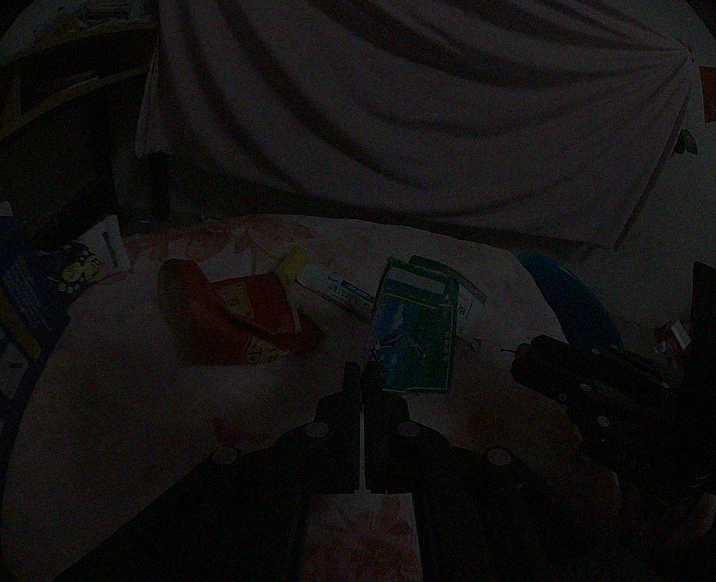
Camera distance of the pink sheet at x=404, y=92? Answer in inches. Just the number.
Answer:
25.3
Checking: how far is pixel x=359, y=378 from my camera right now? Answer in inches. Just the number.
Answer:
4.4
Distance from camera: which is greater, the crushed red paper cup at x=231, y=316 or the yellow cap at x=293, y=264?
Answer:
yellow cap
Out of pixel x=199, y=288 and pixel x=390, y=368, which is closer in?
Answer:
pixel x=199, y=288
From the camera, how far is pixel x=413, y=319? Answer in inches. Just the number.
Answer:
5.4
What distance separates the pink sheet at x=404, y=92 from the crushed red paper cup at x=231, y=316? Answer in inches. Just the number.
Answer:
30.2
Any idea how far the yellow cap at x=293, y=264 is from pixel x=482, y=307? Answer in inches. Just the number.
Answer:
5.9
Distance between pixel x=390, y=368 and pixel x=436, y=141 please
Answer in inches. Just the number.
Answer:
30.5
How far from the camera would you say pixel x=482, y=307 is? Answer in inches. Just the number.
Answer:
8.8
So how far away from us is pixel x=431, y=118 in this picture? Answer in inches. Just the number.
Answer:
27.0
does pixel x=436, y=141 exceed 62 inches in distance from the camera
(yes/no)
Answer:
No
